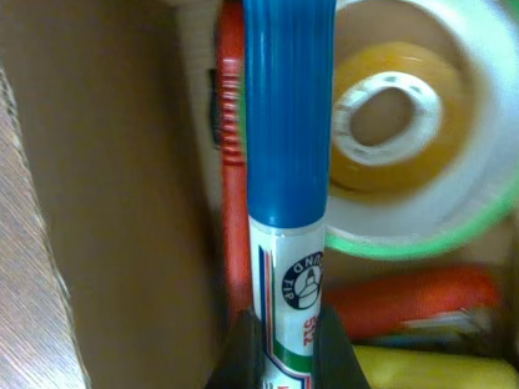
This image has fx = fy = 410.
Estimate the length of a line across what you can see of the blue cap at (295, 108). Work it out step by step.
Real span ≈ 1.4 cm
Edge pixels: (247, 108), (331, 108)
Apparent span = 331 - 247 = 84 px
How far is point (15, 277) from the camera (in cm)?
20.0
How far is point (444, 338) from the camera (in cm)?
17.7
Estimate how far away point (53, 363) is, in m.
0.21
